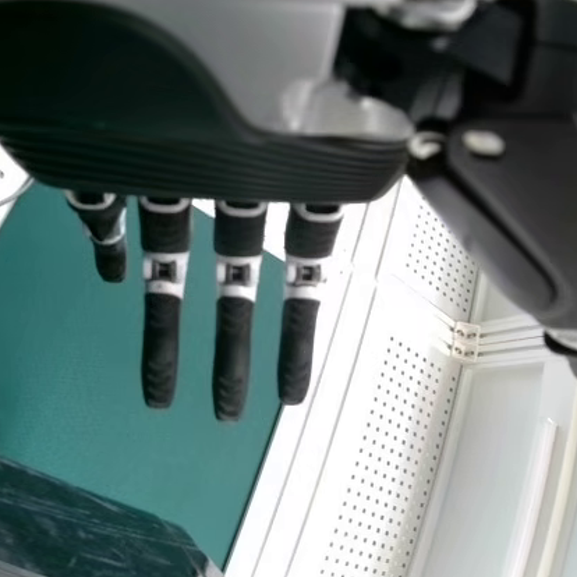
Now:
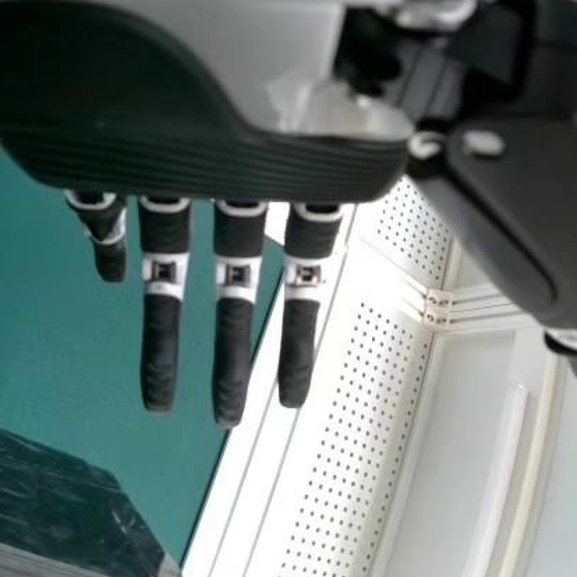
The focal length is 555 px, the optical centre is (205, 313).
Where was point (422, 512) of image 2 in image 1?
[450, 543]
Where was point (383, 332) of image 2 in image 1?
[413, 366]
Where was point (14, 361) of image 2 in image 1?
[51, 397]
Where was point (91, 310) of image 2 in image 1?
[127, 345]
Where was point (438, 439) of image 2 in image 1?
[466, 471]
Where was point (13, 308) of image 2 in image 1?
[50, 344]
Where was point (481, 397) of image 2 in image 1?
[509, 430]
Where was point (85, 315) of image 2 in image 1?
[122, 351]
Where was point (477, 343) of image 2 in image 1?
[504, 376]
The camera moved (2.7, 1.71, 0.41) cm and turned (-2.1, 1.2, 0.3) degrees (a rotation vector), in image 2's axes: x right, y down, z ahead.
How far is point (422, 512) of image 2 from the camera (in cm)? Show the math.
Match in image 1: (450, 543)
Lens distortion: too large to triangulate
Estimated depth ≈ 65.3 cm
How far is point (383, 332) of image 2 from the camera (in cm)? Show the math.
Match in image 1: (413, 366)
Lens distortion: too large to triangulate
Estimated depth ≈ 71.5 cm
